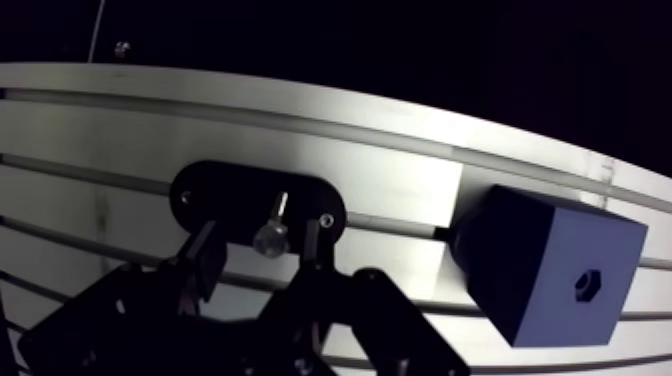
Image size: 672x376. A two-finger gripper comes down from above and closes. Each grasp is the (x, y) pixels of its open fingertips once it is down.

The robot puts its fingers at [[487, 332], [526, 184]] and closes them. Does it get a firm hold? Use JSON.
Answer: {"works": true}

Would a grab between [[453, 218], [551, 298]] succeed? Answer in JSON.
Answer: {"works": false, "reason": "finger_hits_object"}

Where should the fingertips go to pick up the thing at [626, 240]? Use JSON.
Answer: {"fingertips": [[494, 333], [534, 184]]}

